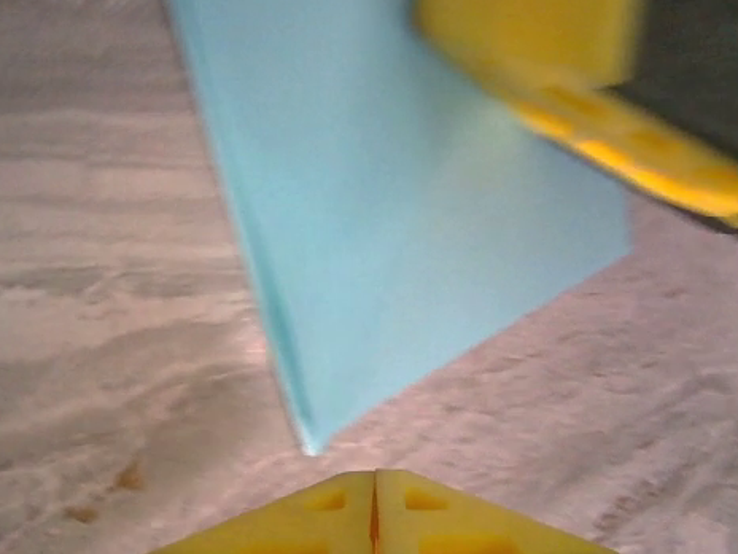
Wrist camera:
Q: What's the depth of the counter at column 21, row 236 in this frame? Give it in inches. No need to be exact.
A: 3
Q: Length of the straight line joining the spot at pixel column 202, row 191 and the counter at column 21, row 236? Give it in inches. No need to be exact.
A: 1
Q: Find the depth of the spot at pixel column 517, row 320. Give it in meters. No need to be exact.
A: 0.14
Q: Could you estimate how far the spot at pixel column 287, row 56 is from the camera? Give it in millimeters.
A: 94
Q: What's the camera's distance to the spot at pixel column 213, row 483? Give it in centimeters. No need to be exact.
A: 10
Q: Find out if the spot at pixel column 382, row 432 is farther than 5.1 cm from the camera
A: yes
